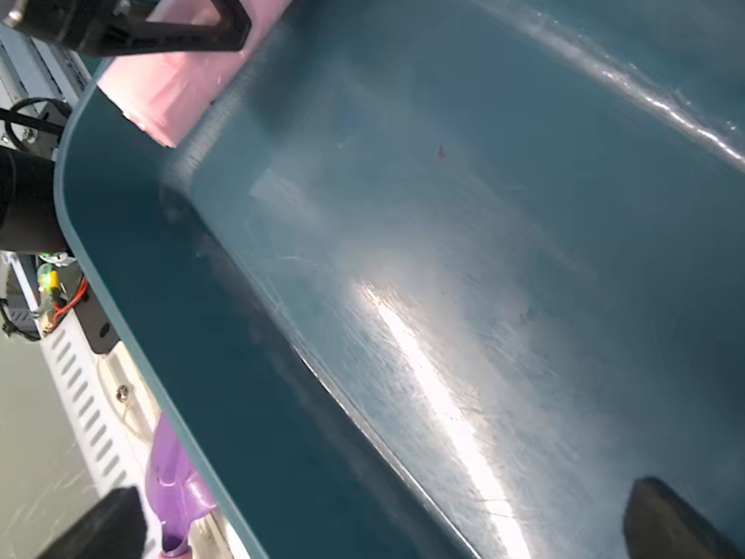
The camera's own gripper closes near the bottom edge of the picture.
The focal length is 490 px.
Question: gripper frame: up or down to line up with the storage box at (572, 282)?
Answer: down

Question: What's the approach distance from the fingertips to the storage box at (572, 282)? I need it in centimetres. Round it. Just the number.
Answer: 13

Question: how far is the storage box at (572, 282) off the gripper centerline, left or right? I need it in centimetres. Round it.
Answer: 9 to the right

